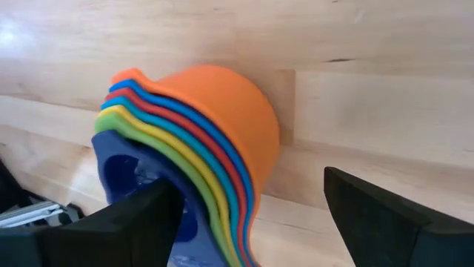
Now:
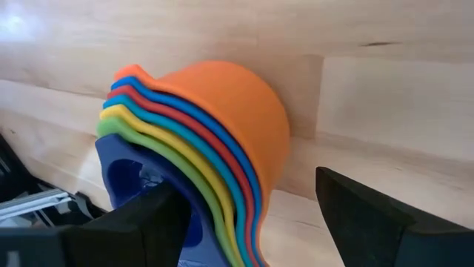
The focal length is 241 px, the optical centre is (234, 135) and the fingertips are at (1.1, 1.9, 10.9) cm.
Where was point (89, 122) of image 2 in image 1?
[82, 133]
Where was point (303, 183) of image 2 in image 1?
[287, 187]
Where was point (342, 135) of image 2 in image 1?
[319, 141]
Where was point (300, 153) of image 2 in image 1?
[282, 158]
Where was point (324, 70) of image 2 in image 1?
[296, 83]
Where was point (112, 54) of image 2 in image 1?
[105, 69]
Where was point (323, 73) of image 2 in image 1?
[296, 86]
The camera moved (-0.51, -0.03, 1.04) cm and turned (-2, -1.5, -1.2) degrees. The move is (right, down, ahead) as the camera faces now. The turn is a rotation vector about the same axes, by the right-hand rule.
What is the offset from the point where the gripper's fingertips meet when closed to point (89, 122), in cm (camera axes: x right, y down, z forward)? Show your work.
In image 1: (82, 133)
Lens distortion: small
With the camera's turn undone = (82, 133) rotated by (2, 1.5, 1.2) degrees = (91, 122)
Parallax in x = 91 − 89 = 2 px, too small to triangulate
Depth ≈ 23.5 cm
Right of the camera ≈ -14.3 cm
Down from the camera ≈ -1.4 cm
Offset = (right, down, depth) − fingertips = (-14.3, -1.4, 23.5) − (1.1, 1.9, 10.9) = (-15.4, -3.3, 12.6) cm
Would closing now pinch that exact spot? no
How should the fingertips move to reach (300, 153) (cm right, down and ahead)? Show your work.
In image 1: (282, 158)
Lens distortion: small
With the camera's turn undone = (282, 158) rotated by (2, 1.5, 1.2) degrees = (288, 151)
Parallax in x = 288 − 300 = -12 px
Pixels from centre = 288 − 234 = 54 px
Depth = (focal length × move right − pixels from centre × move ahead) / parallax = (241 × (-0.51) − 54 × 1.04) / (-12) = (-122.91 − 56.16) / (-12) = -179.07 / (-12) = 14.9 cm
Right of the camera = (x − centre x) × depth / focal length = (300 − 234) × 14.9 / 241 = 4.1 cm
Down from the camera = (y − centre y) × depth / focal length = (153 − 135) × 14.9 / 241 = 1.1 cm
Offset = (right, down, depth) − fingertips = (4.1, 1.1, 14.9) − (1.1, 1.9, 10.9) = (3.0, -0.8, 4.0) cm
Would closing now pinch that exact spot? no
